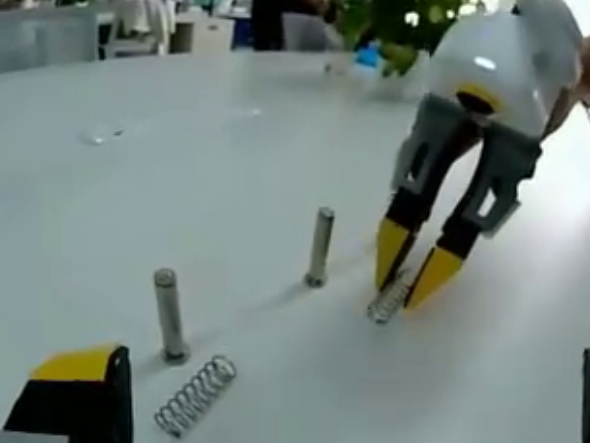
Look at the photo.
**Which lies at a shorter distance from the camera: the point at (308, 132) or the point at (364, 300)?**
the point at (364, 300)

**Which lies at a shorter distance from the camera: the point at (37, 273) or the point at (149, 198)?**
the point at (37, 273)

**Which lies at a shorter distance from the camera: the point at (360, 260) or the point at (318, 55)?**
the point at (360, 260)

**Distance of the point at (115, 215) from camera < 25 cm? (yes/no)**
no

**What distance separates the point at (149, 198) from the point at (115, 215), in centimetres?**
4.5 cm

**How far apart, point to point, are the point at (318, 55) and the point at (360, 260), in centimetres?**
123.5 cm

